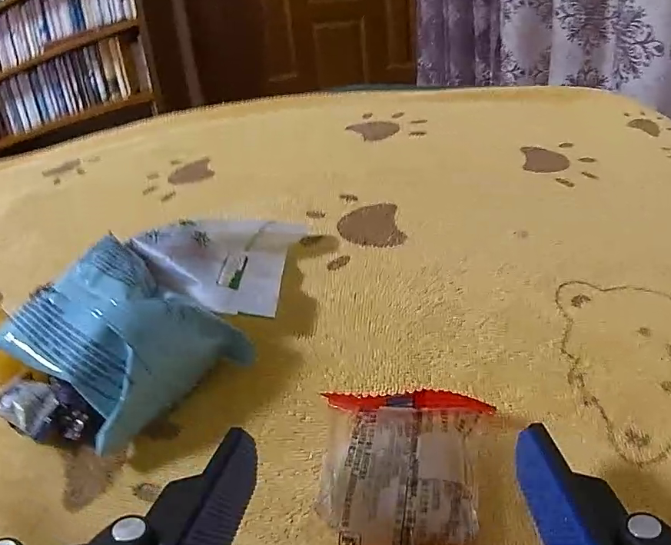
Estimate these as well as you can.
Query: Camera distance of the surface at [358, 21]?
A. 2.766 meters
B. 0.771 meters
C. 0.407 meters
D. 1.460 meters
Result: D
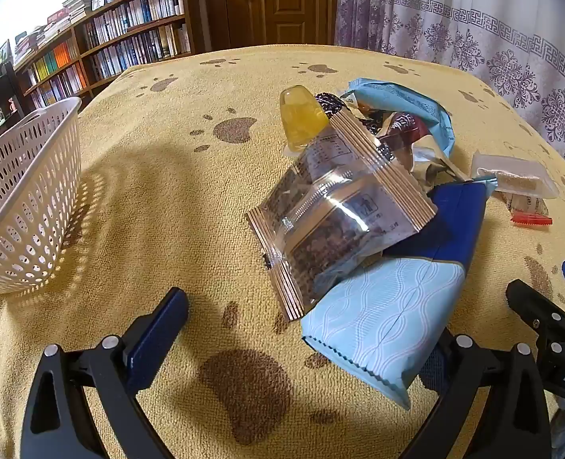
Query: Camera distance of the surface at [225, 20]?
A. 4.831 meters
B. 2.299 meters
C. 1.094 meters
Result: C
